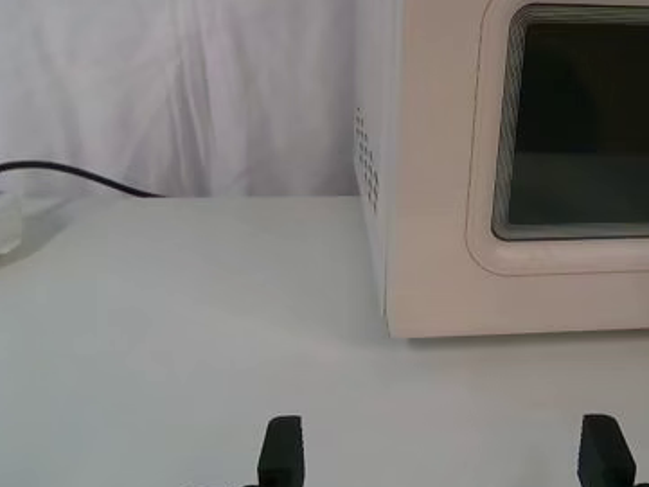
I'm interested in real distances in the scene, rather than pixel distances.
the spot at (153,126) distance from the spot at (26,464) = 39.8 cm
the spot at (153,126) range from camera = 67.7 cm
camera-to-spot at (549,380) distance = 37.8 cm
